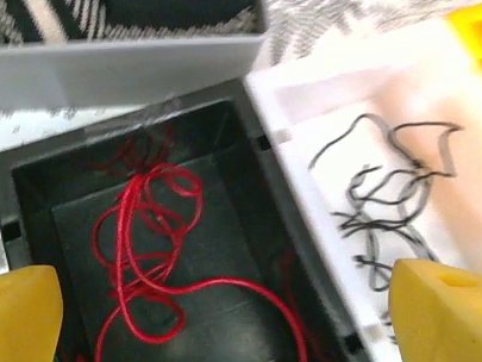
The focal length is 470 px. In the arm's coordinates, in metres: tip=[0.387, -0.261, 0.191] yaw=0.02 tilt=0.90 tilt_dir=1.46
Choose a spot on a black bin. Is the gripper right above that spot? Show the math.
Black bin: pixel (104, 128)
Going straight down, the gripper lands at: (172, 314)
Offset right in the image ~ -0.037 m
Offset up in the image ~ 0.074 m
Image right, in the arm's axes = (cos(yaw), sin(yaw)) = (cos(0.02), sin(0.02)) = (1.000, 0.020)
Image up, in the arm's axes = (-sin(yaw), cos(yaw)) = (-0.020, 1.000)
Move = offset right * image right + offset up * image up = -0.037 * (1.000, 0.020) + 0.074 * (-0.020, 1.000) = (-0.038, 0.073) m
Target = tip + move = (0.387, -0.261) + (-0.038, 0.073) = (0.349, -0.188) m
Distance to move = sqrt((-0.038)**2 + 0.073**2) = 0.082 m
Lined up (within 0.02 m)? 0.082 >= 0.02, so no
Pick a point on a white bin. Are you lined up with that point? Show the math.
White bin: pixel (306, 86)
Going straight down, the gripper lands at: (172, 314)
Offset right in the image ~ 0.061 m
Offset up in the image ~ 0.106 m
Image right, in the arm's axes = (cos(yaw), sin(yaw)) = (cos(0.02), sin(0.02)) = (1.000, 0.020)
Image up, in the arm's axes = (-sin(yaw), cos(yaw)) = (-0.020, 1.000)
Move = offset right * image right + offset up * image up = 0.061 * (1.000, 0.020) + 0.106 * (-0.020, 1.000) = (0.059, 0.107) m
Target = tip + move = (0.387, -0.261) + (0.059, 0.107) = (0.446, -0.154) m
Distance to move = sqrt(0.059**2 + 0.107**2) = 0.122 m
Lined up (within 0.02 m)? 0.122 >= 0.02, so no
